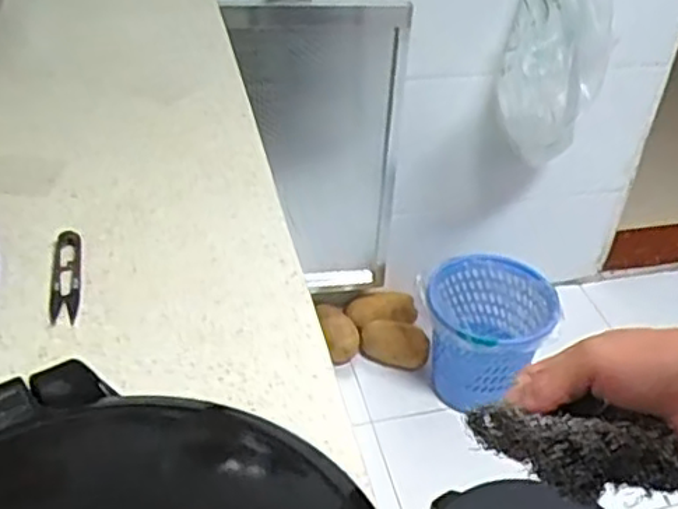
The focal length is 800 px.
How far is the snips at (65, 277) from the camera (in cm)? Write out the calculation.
Endpoints: (75, 231), (70, 324)
Real span ≈ 7.4 cm
Span in the image = √((75 − 70)² + (324 − 231)²) = 93 px
Depth = focal length × real span / span in the image = 800 × 7.4 / 93 = 63.7 cm
